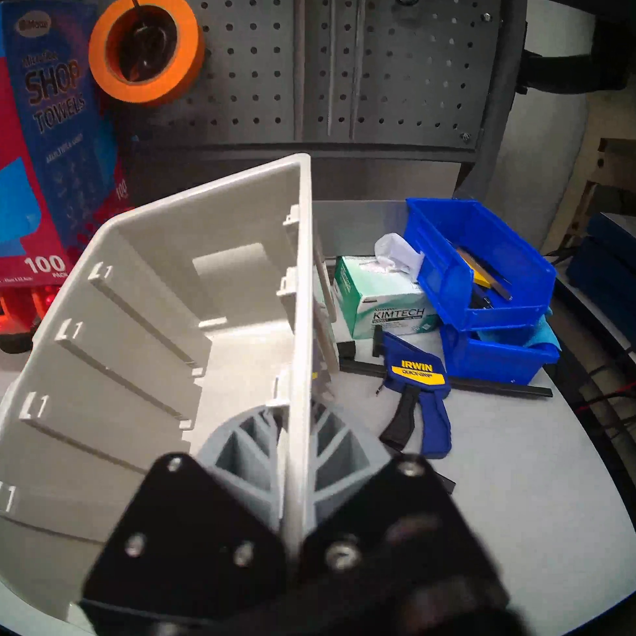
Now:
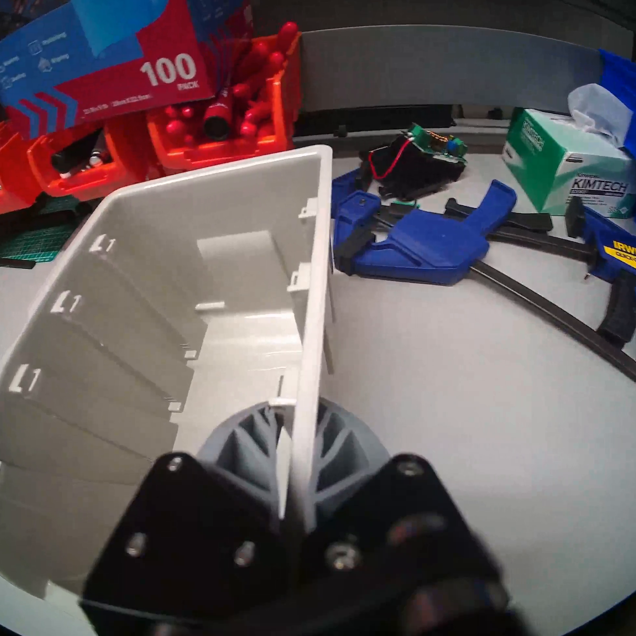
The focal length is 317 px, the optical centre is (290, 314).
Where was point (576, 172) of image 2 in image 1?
[373, 309]
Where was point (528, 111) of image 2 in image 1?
[344, 258]
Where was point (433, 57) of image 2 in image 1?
hidden
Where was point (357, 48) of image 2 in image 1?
hidden
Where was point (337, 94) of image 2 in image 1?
hidden
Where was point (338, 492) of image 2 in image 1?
on the gripper
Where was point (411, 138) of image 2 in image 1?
hidden
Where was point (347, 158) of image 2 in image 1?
hidden
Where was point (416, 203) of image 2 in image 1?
hidden
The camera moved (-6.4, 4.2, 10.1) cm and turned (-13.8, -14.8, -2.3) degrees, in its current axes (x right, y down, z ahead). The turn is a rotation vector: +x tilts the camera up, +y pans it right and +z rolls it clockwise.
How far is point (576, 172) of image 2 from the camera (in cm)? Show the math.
In image 1: (373, 309)
Lens distortion: too large to triangulate
Depth by eye ~ 24.9 cm
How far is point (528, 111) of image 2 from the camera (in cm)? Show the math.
In image 1: (344, 258)
Lens distortion: too large to triangulate
Depth by eye ~ 28.7 cm
